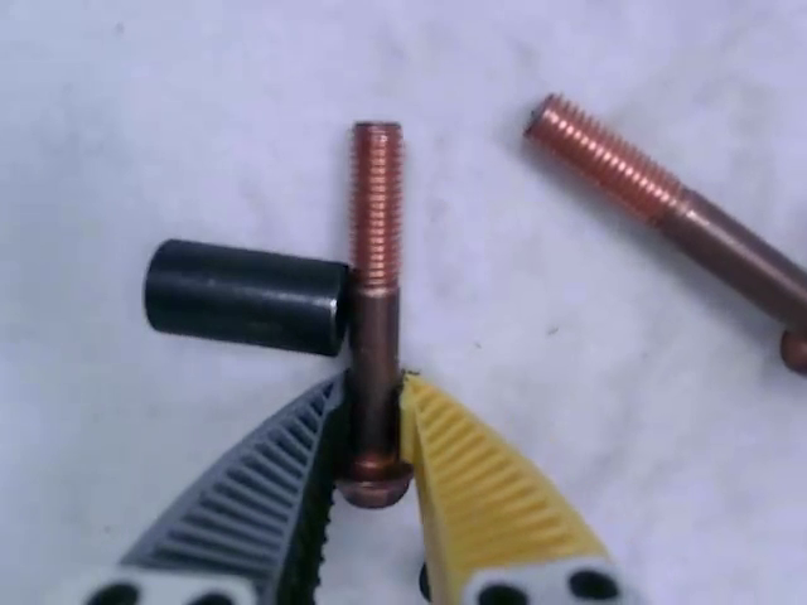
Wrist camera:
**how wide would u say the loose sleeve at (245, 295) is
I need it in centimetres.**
1.8 centimetres

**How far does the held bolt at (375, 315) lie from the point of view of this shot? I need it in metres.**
0.107 metres

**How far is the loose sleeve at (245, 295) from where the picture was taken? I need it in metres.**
0.101 metres

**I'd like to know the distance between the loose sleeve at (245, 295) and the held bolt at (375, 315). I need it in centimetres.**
2.4 centimetres

